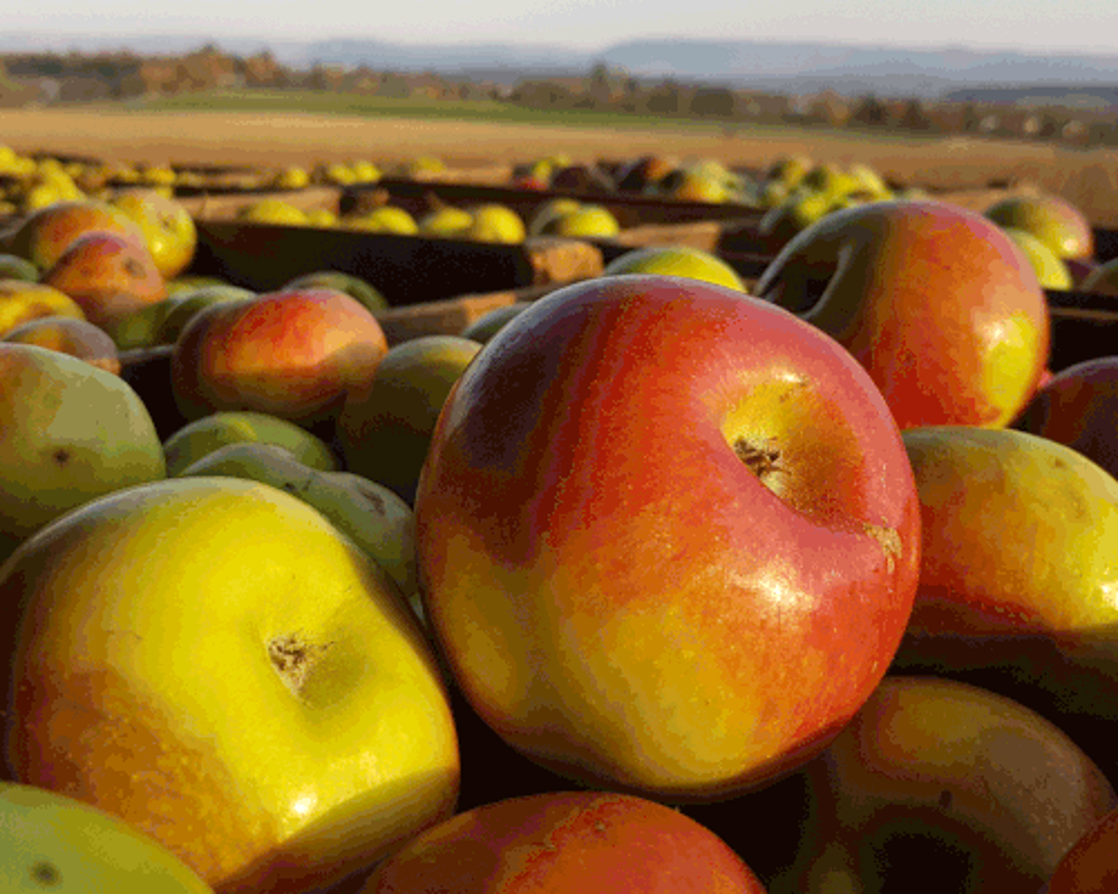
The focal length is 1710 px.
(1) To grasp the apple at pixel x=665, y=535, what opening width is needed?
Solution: 7.7 cm
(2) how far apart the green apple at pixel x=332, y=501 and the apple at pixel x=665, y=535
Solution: 11.9 cm
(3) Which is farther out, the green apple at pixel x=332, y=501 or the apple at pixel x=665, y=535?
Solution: the green apple
